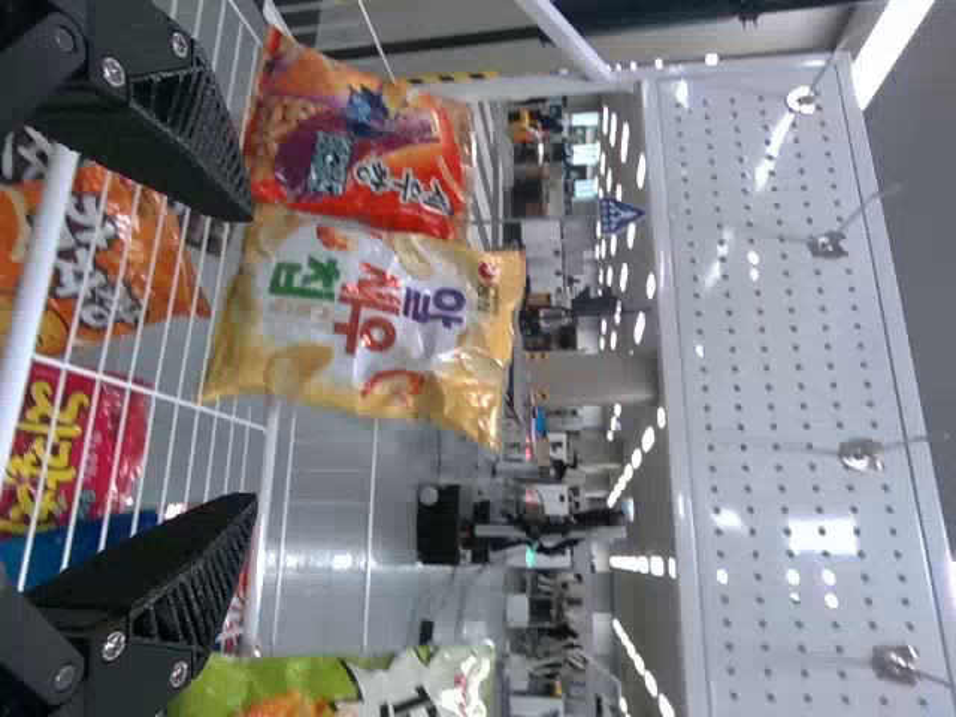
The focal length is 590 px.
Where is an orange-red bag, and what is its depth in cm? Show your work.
Position in the image: (347, 142)
Opposite edges: (254, 112), (471, 160)
Size in the image = √((471 - 254)² + (160 - 112)²) = 222 px
Real size ≈ 19.4 cm
Depth = focal length · real size / size in the image = 590 · 19.4 / 222 = 51.6 cm
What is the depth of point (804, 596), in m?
0.426
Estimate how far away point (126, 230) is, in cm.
51.7
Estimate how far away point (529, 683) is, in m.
6.840
